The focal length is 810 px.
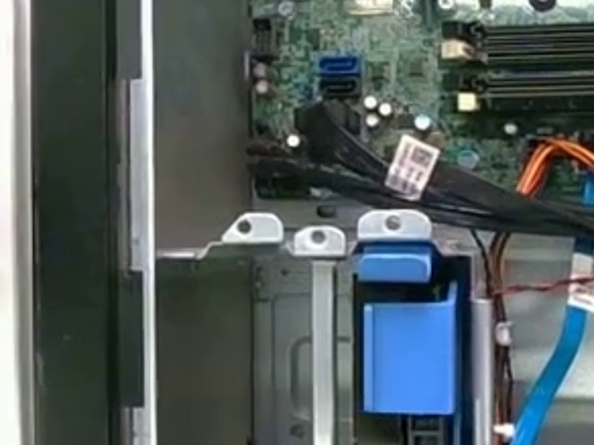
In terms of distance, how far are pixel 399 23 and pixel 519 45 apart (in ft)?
0.17

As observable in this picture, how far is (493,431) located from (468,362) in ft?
0.06

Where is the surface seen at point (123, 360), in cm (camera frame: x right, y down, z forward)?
(-4.0, 3.2, 19.3)

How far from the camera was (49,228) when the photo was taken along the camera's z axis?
0.19 m

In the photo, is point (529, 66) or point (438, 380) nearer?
point (438, 380)

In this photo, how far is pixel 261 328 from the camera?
0.36m

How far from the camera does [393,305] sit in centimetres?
18.9

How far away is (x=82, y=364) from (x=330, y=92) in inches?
7.05

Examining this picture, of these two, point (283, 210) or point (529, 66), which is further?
point (283, 210)

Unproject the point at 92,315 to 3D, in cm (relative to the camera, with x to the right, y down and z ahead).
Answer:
(-4.6, 2.1, 19.0)

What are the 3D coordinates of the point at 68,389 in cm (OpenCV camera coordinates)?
(-5.2, 3.8, 19.1)

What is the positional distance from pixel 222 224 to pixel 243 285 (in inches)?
2.18

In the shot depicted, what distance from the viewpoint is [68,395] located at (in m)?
0.19

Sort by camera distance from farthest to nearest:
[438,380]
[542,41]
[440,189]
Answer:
1. [542,41]
2. [440,189]
3. [438,380]

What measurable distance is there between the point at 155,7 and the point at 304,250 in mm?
68

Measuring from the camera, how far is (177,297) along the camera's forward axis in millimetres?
270

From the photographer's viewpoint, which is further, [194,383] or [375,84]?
[375,84]

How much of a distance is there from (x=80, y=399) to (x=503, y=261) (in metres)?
0.17

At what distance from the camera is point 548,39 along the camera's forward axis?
0.31 metres

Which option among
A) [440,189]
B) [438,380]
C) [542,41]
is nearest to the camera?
[438,380]

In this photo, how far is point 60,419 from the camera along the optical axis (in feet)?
0.63

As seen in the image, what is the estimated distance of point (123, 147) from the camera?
195 millimetres

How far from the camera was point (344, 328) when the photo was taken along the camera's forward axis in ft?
0.66
